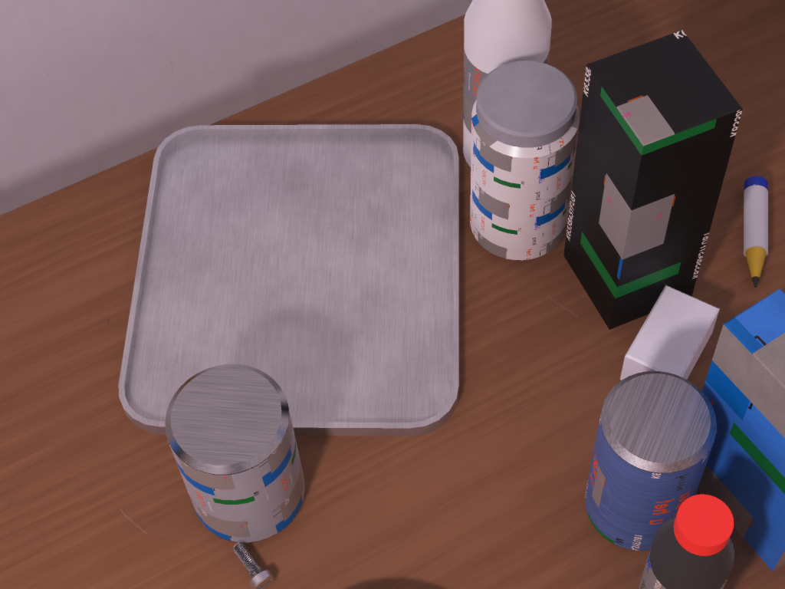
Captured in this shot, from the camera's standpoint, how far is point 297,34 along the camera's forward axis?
1.36 metres

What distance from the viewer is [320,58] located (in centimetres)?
140.1

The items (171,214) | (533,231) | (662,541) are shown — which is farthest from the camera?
(171,214)

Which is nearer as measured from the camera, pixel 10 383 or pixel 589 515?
pixel 589 515

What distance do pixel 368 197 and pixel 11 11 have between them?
379 millimetres

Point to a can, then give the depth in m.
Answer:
[647,455], 0.761 m

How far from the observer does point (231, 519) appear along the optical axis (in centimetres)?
83.7

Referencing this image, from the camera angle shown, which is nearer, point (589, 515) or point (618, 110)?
point (618, 110)

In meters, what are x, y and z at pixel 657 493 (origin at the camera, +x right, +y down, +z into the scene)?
(0.154, 0.115, 0.783)

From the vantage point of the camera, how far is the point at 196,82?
1336mm

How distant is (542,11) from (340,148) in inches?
8.33

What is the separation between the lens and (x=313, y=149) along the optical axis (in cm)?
104.5

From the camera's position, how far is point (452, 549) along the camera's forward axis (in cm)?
86.5

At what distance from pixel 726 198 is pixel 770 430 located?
293 millimetres

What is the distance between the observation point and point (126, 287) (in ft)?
3.23

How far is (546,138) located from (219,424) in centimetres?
27.8

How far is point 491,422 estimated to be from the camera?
91.4 cm

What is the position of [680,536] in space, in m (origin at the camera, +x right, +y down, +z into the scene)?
(0.154, 0.129, 0.721)
